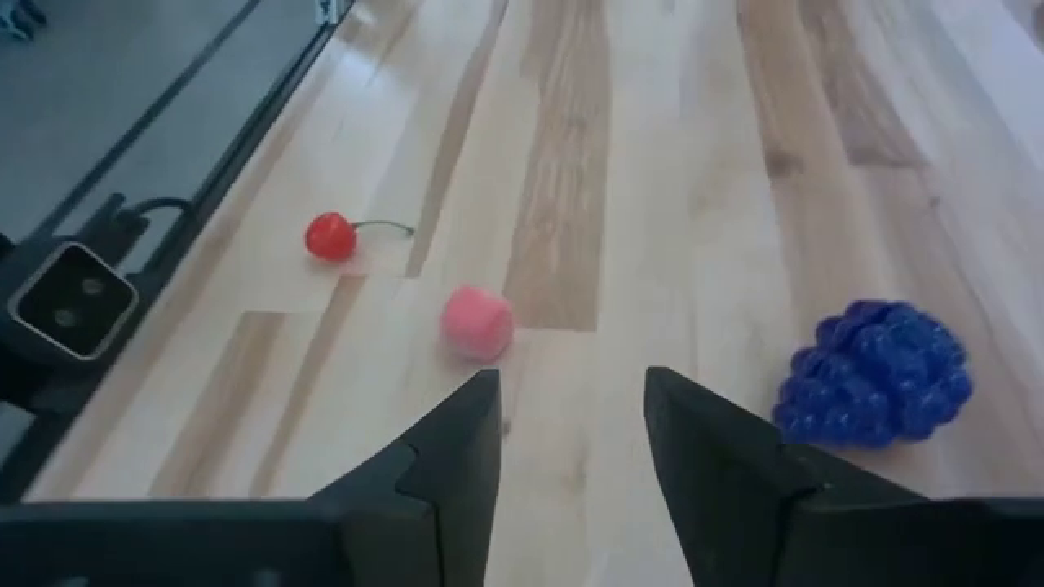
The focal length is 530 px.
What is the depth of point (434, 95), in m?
0.370
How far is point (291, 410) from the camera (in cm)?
23.2
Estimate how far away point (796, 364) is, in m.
0.194
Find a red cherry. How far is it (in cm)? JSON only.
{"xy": [331, 230], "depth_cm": 27.0}
